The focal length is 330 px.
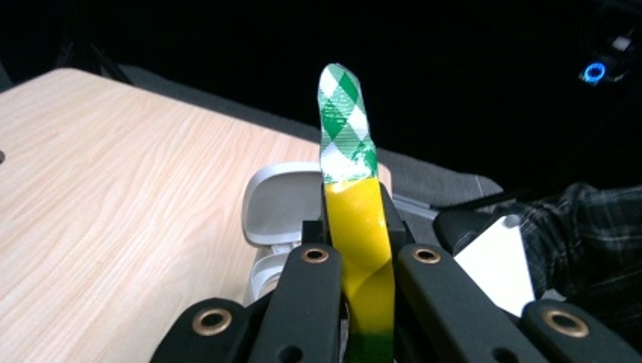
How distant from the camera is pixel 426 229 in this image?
4.793 feet

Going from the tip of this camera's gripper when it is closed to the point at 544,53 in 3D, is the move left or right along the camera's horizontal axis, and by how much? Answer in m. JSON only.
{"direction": "right", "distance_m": 0.793}

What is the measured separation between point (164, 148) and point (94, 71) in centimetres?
127.7

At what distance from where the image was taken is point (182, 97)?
4.928 ft

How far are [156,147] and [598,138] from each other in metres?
1.553

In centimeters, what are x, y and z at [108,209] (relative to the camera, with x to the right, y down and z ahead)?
(-24.5, 3.2, 37.5)

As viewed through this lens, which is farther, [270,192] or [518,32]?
[518,32]

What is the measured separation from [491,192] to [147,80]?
1884mm

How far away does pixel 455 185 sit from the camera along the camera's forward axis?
182.1 centimetres

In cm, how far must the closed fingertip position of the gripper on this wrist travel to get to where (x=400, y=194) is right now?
155.1

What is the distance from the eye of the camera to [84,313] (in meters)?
0.290

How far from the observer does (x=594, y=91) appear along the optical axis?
1236 millimetres

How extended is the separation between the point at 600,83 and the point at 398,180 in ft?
2.877

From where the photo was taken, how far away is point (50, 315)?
0.282 metres

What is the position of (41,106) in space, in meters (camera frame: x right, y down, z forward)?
(-0.405, -0.109, 0.473)

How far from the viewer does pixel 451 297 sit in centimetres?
6.0

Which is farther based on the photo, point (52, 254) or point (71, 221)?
point (71, 221)

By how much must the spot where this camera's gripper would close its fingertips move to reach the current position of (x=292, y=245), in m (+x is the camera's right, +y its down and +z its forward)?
(-0.034, 0.047, 0.166)

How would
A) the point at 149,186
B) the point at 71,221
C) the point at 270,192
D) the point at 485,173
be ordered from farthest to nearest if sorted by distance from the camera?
the point at 485,173 → the point at 149,186 → the point at 71,221 → the point at 270,192

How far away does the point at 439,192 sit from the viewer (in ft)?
5.649

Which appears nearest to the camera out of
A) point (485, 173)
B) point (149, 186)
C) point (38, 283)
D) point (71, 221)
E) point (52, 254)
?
point (38, 283)

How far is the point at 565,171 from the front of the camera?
1390 millimetres

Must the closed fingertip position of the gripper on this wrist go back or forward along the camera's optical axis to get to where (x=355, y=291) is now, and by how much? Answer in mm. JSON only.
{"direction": "back", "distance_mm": 37}

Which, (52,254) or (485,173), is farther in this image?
(485,173)

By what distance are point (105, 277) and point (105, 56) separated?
1456mm

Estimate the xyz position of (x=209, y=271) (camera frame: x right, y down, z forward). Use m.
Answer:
(-0.120, 0.096, 0.352)

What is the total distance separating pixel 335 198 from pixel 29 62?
5.686 ft
